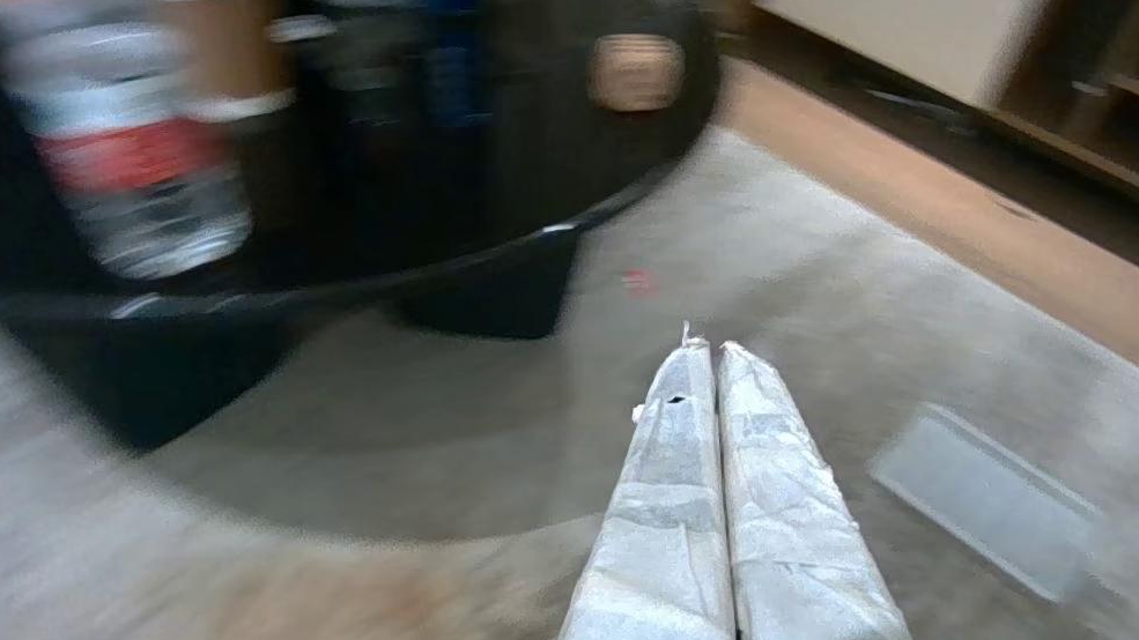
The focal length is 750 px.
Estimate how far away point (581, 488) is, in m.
0.906
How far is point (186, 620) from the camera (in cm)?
74.3
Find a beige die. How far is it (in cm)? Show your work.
Pixel: (637, 58)
Edge pixels: (636, 34), (636, 111)
Span in pixels = 111 − 34 = 77 px
Physical span ≈ 6.2 cm
Distance = focal length × physical span ÷ span in pixels = 750 × 6.2 ÷ 77 = 60.4 cm
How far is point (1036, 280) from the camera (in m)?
1.341
